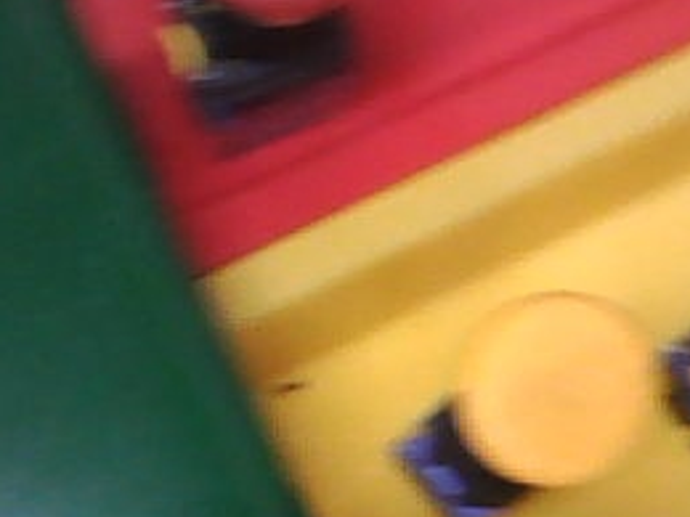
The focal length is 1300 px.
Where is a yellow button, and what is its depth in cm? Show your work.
Pixel: (553, 399)
Edge pixels: (457, 389), (654, 389)
Size in the image = 654 - 457 = 197 px
Physical size ≈ 3.8 cm
Distance = focal length × physical size / size in the image = 1300 × 3.8 / 197 = 25.1 cm
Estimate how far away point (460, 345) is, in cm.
32.3
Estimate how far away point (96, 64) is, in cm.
25.7
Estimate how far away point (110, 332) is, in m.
0.242
